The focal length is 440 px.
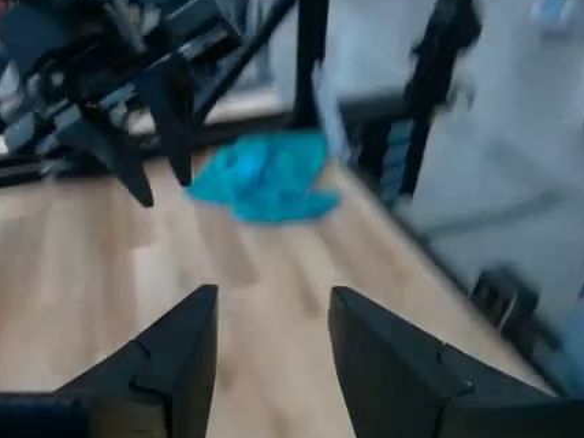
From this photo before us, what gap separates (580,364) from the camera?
1.308 feet

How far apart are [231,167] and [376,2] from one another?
3845 mm

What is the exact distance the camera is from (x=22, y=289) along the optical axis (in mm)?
434

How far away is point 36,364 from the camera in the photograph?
367mm

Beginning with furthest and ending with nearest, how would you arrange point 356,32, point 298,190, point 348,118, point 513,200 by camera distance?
1. point 356,32
2. point 513,200
3. point 348,118
4. point 298,190

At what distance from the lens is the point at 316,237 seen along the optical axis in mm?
518

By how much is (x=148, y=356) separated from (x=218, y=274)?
404 mm

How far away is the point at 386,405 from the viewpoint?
0.078 metres

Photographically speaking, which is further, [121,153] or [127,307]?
[127,307]

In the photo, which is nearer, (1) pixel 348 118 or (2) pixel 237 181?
(2) pixel 237 181

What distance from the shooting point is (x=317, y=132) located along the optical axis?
0.712 meters

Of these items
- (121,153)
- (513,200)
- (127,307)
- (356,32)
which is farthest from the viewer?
(356,32)

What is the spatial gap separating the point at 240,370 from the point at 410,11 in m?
3.850

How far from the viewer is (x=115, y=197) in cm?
56.9

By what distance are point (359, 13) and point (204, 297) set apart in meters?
3.942

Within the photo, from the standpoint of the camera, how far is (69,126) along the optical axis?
11.80 inches

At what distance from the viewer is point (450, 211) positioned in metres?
1.781

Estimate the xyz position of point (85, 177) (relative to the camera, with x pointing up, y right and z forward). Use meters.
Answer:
(0.060, -0.297, 0.607)

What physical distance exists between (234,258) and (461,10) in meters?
0.488

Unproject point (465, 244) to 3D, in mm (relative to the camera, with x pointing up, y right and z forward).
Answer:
(-90, 603, 1629)

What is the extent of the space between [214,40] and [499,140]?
2201 mm

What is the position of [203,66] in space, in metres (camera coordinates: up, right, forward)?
(0.112, -0.066, 0.324)

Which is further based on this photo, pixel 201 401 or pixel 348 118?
pixel 348 118
